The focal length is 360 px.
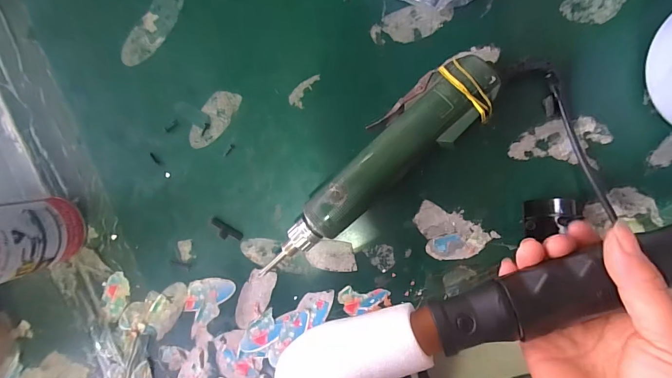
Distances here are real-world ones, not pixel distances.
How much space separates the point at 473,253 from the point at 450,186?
62 millimetres

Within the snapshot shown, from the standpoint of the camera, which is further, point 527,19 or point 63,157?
point 63,157

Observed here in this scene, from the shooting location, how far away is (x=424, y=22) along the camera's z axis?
0.307m

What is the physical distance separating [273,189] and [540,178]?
0.232 meters

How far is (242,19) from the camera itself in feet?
1.081

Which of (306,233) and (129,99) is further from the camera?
(129,99)

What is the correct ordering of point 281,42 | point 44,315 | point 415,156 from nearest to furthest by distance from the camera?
1. point 415,156
2. point 281,42
3. point 44,315

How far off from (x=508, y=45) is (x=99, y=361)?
1.573 ft

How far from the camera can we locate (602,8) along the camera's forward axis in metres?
0.291

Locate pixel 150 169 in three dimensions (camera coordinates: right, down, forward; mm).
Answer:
(-175, -19, 340)

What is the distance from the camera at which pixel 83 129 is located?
0.348 m

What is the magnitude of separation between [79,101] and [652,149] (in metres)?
0.509

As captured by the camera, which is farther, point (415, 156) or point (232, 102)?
point (232, 102)

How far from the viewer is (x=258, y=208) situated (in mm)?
337

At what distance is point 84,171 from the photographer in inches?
13.71

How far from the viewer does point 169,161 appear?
34.1 cm

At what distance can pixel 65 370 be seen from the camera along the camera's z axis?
35.8cm

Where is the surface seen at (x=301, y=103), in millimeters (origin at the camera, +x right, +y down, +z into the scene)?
(-31, -76, 324)

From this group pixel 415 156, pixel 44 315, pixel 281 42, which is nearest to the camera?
pixel 415 156

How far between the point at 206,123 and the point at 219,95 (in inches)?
1.14

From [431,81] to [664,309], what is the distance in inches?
7.95

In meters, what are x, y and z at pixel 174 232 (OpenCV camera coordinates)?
(-0.154, 0.041, 0.344)

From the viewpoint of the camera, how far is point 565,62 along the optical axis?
298 millimetres
